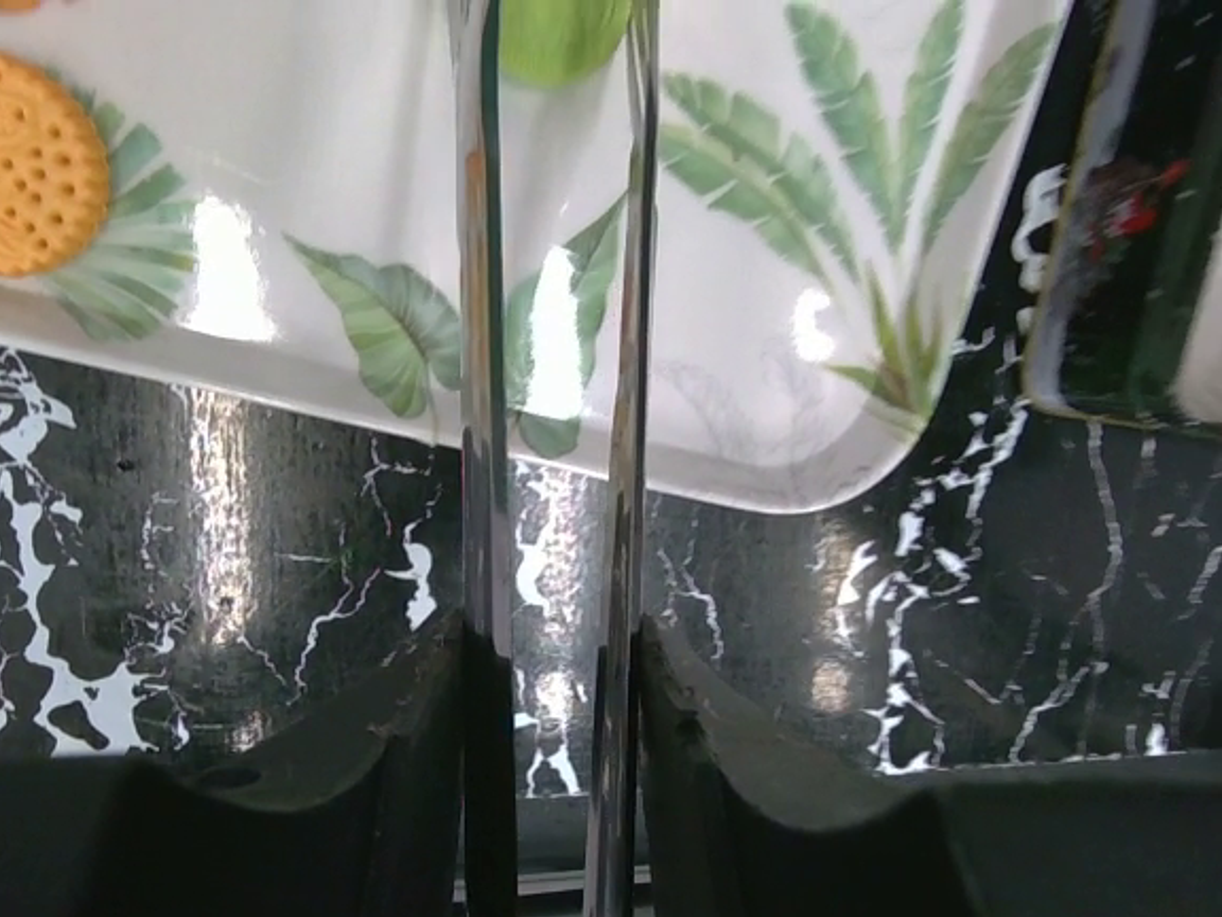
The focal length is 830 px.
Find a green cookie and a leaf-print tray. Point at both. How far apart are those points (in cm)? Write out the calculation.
Green cookie: pixel (554, 41), depth ≈ 20.6 cm
Leaf-print tray: pixel (272, 264), depth ≈ 20.7 cm
Offset in the image plane ≈ 9.0 cm
Depth offset = 20.7 - 20.6 = 0.1 cm
Straight-line distance = √(offset in the image plane² + depth offset²) = √(9.0² + 0.1²) = 9.0 cm
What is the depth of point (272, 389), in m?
0.20
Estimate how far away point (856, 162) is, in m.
0.23
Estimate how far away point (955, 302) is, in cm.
23.4
